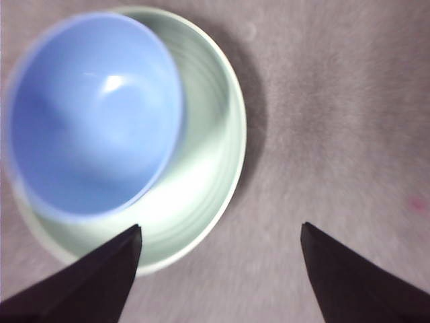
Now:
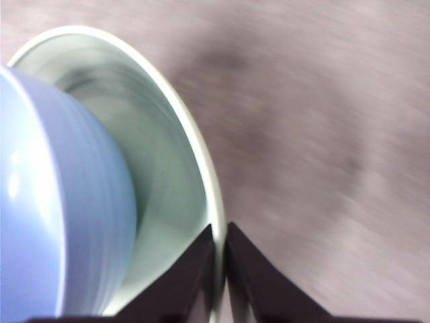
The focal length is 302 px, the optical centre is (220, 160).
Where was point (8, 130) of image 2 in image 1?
out of view
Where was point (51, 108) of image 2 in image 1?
out of view
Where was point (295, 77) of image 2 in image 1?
out of view
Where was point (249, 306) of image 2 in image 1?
on the gripper
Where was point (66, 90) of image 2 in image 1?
out of view
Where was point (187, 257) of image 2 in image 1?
on the gripper
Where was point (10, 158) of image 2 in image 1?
out of view
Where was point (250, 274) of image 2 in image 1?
on the gripper
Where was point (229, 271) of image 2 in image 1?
on the gripper
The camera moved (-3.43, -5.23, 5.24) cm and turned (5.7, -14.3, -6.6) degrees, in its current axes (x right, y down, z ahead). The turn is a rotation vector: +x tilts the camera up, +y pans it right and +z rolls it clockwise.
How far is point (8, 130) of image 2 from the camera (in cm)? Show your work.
Same point in image 1: out of view, so can't triangulate
Depth by eye ≈ 16.7 cm
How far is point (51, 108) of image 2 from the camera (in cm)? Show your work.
Same point in image 1: out of view, so can't triangulate
Depth by eye ≈ 10.4 cm
